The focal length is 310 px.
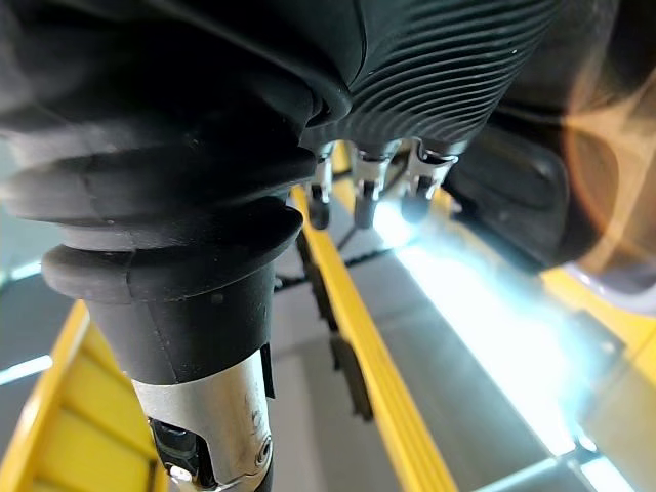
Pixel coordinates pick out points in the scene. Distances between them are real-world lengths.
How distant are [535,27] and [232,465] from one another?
0.466 feet

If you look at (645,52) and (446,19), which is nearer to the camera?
(446,19)

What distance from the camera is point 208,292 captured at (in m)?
0.07

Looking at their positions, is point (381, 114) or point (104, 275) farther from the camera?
point (381, 114)

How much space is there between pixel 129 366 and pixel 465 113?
11.8 centimetres

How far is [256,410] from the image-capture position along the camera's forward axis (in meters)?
0.10

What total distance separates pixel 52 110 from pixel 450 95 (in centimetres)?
8.9

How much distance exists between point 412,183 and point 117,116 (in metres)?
0.14

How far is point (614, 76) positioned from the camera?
0.725ft

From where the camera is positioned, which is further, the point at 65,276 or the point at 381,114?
the point at 381,114

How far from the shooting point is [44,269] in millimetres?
62

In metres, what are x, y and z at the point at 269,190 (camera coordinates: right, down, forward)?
(-0.011, -0.014, 0.064)

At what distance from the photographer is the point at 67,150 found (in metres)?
0.05

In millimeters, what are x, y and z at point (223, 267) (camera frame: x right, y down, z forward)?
(-19, 2, 62)

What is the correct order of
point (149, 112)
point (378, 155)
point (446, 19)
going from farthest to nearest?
1. point (378, 155)
2. point (446, 19)
3. point (149, 112)

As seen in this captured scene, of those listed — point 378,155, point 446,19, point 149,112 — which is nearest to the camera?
point 149,112

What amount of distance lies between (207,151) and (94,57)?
0.02 m

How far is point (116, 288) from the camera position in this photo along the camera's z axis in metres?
0.06

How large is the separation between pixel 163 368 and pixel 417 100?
96 mm

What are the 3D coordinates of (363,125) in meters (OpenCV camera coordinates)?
(0.013, -0.041, 0.096)

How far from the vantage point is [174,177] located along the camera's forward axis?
5.1 centimetres

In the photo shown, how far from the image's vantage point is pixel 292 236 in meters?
0.08

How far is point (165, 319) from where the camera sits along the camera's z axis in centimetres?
6.8
